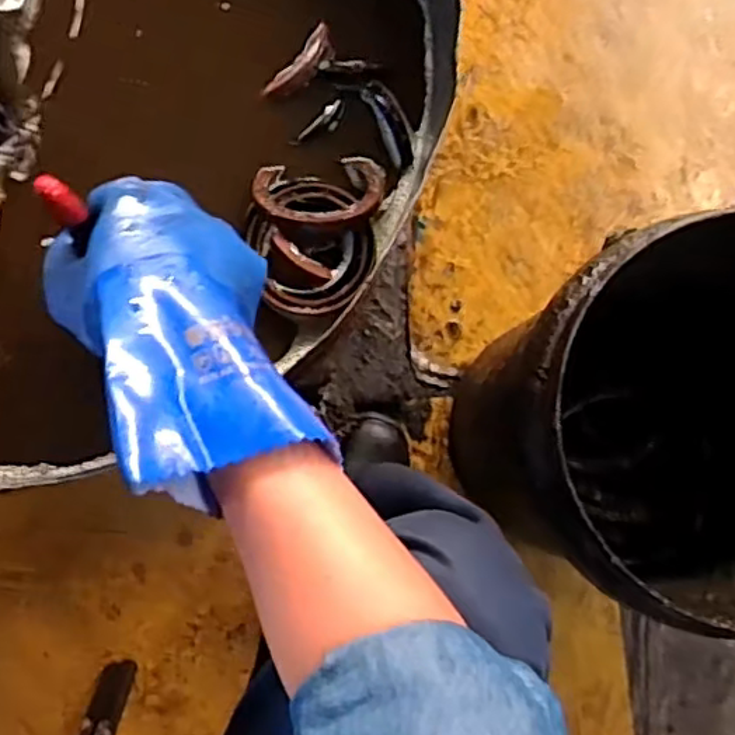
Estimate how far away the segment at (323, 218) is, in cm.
52.7
